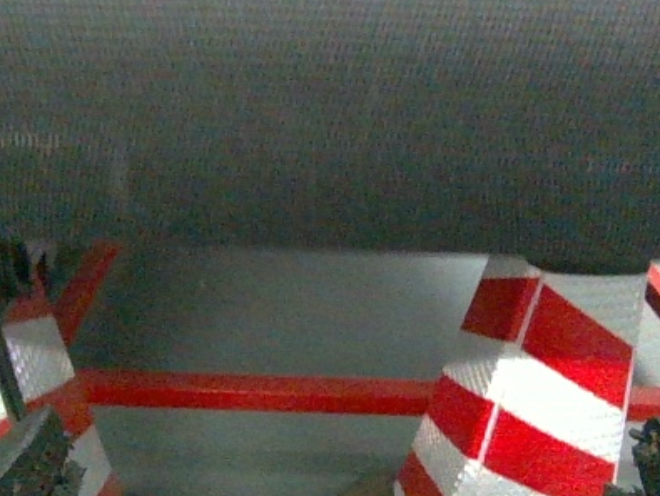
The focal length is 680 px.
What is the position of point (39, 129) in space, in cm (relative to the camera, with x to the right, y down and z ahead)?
(-6.6, -2.7, 15.3)

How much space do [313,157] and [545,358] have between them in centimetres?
48.7

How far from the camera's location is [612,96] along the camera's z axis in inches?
6.14

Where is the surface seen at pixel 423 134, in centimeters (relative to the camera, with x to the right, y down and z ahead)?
(2.1, -2.5, 15.5)

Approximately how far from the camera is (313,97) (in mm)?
151

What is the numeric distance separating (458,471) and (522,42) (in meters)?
0.568

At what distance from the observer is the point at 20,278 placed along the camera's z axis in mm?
499

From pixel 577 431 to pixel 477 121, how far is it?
1.768 ft

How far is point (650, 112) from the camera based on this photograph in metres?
0.158

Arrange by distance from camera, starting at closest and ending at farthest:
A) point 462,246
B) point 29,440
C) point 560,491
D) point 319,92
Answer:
point 29,440 → point 319,92 → point 462,246 → point 560,491

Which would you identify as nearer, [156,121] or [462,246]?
[156,121]

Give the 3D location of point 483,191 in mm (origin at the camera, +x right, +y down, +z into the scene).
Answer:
(36, -13, 164)

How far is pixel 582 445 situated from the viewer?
2.048 ft

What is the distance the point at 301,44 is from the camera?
0.486ft

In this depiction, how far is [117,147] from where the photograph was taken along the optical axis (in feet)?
0.509

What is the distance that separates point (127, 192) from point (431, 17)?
0.264 feet

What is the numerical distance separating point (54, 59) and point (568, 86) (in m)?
0.113

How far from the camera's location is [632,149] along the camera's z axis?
16.1cm

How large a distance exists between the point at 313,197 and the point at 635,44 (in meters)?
0.079

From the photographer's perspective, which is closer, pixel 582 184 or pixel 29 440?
pixel 29 440

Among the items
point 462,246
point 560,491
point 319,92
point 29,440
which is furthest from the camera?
point 560,491

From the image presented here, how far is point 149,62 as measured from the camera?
0.485ft

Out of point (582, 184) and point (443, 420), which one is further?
point (443, 420)
